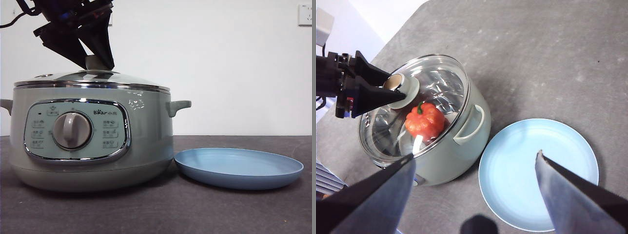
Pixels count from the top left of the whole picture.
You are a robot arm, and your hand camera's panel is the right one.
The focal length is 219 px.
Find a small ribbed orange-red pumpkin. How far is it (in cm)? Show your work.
Position in the image: (424, 121)
Edge pixels: (412, 135), (438, 109)
Size in the image = sqrt((438 - 412)**2 + (135 - 109)**2) = 37 px
Physical size ~ 7.3 cm
Distance = focal length * physical size / size in the image = 219 * 7.3 / 37 = 43.2 cm
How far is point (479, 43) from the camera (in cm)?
67.0
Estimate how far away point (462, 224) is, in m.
0.398
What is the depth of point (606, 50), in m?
0.478
